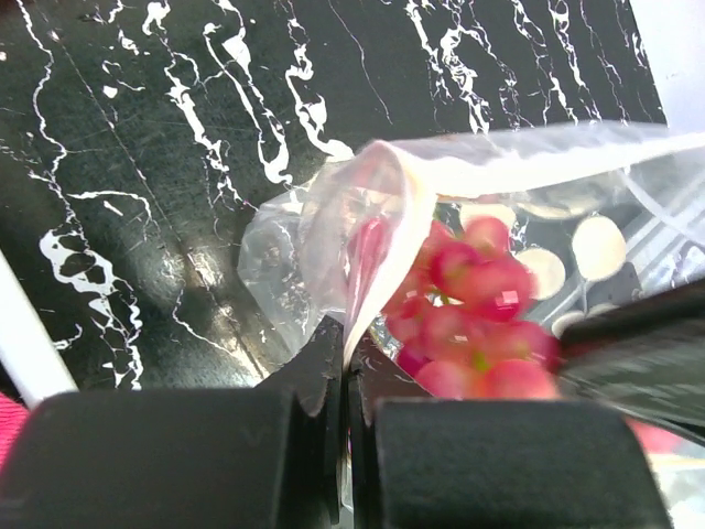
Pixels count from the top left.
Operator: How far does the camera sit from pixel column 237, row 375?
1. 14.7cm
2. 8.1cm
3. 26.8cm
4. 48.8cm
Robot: 3.
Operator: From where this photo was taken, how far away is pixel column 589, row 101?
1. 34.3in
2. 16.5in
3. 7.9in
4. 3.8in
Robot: 2.
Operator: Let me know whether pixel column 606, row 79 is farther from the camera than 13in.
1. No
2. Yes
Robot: 2.
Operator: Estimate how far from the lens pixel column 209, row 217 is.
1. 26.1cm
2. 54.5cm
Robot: 1.
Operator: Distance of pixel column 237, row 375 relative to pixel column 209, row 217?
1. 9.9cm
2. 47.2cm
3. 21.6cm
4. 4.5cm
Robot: 1.
